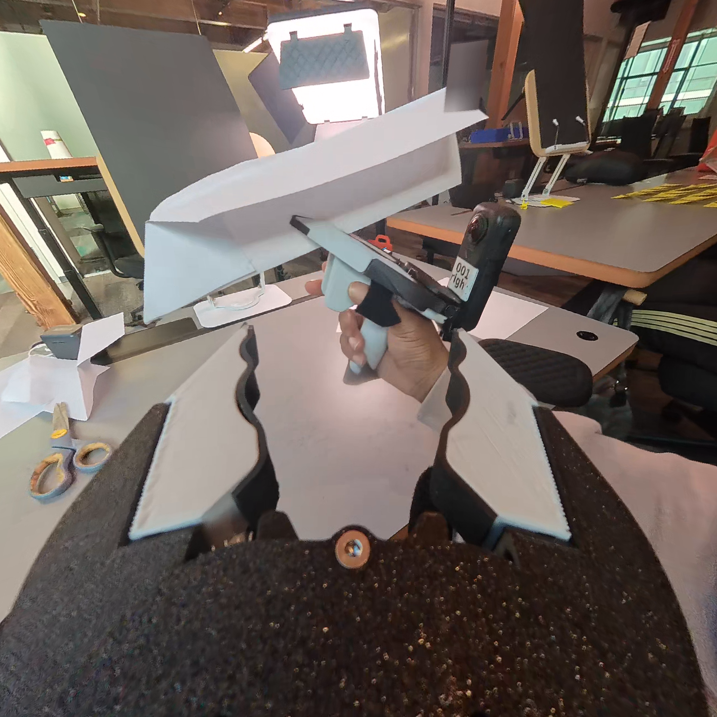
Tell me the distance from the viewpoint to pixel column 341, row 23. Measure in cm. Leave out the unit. 54.1
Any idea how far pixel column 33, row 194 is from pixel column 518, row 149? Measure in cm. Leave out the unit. 370.1
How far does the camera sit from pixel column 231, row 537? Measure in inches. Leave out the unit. 2.6
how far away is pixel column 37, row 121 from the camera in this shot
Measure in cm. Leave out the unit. 254.9
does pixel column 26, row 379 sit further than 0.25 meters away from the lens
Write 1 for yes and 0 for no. 1
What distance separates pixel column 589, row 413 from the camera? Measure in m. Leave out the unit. 0.784
